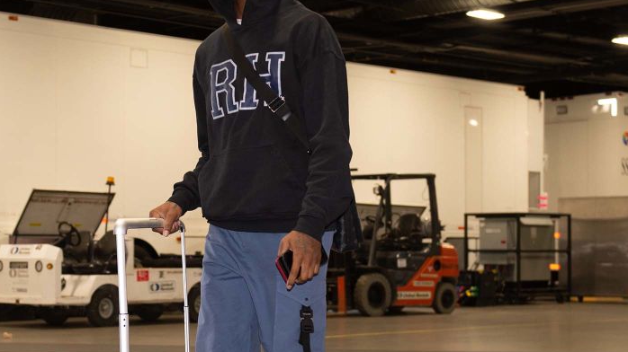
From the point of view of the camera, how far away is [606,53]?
2999 cm

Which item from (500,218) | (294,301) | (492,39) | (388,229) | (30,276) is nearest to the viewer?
(294,301)

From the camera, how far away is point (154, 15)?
24849 mm

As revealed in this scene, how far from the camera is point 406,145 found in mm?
21275

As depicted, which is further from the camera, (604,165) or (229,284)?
(604,165)

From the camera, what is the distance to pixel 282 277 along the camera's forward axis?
3.76m

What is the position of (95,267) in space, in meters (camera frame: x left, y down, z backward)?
(2.79, 1.16, -15.39)

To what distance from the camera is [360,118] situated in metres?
20.4

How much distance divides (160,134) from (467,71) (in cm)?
1759

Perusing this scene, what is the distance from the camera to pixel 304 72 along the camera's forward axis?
3.86 meters

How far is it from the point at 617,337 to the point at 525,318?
4052mm

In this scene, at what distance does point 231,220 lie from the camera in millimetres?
3911

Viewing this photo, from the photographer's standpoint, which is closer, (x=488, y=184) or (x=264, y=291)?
(x=264, y=291)

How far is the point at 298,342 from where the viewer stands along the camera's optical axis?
12.4ft

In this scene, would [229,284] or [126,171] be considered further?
[126,171]

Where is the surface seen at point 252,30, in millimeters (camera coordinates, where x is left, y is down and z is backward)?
(202, -478, -3995)

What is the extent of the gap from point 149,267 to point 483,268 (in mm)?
9078

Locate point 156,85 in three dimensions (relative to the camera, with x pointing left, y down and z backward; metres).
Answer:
(2.28, -1.30, -17.50)

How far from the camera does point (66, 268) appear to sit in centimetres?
1535

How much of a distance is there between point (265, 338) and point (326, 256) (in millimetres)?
324

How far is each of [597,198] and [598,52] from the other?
7426mm

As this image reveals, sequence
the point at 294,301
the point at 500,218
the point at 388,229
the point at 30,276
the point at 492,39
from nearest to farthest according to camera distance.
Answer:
the point at 294,301 → the point at 30,276 → the point at 388,229 → the point at 500,218 → the point at 492,39

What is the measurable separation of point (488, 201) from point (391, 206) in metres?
4.04
